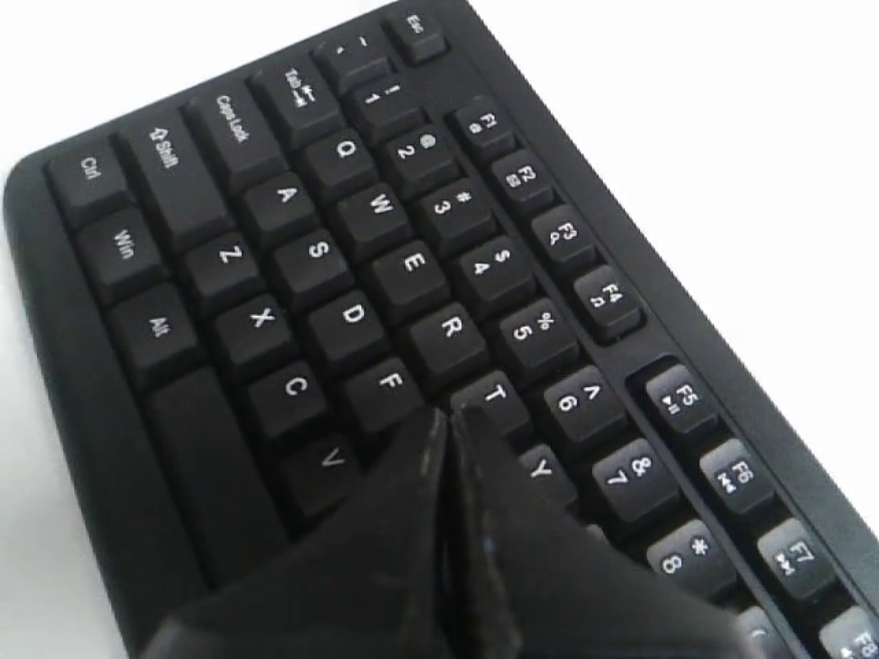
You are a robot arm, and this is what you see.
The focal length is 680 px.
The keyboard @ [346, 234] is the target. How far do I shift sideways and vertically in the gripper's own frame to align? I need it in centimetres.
Left by 2.4 cm, up by 3.1 cm
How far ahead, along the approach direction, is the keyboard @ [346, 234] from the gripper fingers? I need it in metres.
0.062 m
